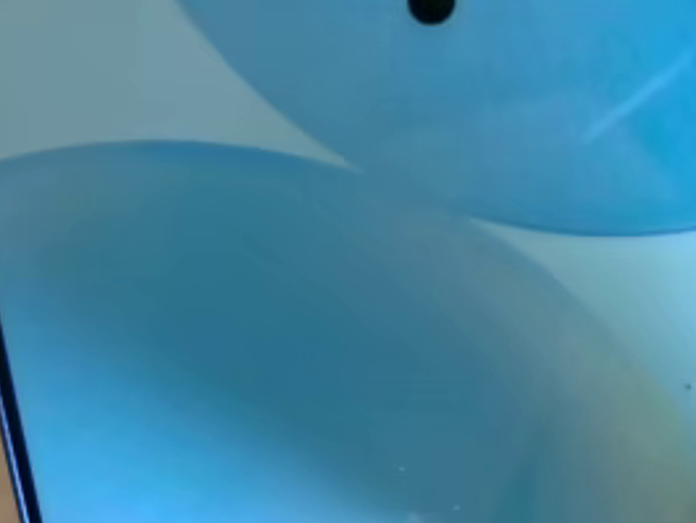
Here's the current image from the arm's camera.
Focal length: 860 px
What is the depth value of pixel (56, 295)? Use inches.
roughly 2.8 in

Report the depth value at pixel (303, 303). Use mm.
roughly 70 mm

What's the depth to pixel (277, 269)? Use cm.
roughly 6.9 cm

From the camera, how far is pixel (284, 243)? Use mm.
roughly 68 mm

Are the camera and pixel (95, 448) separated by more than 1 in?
yes

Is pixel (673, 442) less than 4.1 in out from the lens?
yes

